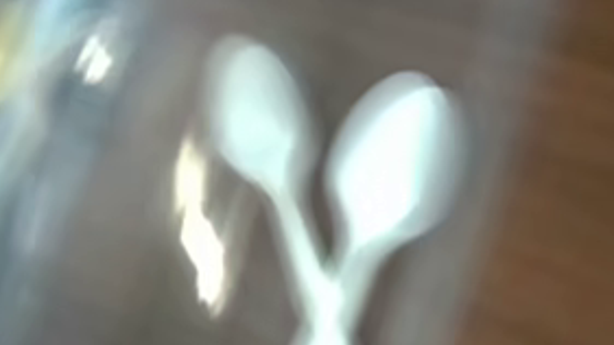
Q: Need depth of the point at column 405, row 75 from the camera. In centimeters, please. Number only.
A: 27.3
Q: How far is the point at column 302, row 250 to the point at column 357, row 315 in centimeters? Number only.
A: 3.2
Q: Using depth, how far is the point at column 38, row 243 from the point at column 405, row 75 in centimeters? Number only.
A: 16.7
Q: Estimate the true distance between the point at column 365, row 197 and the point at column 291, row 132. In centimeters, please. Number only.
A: 4.0
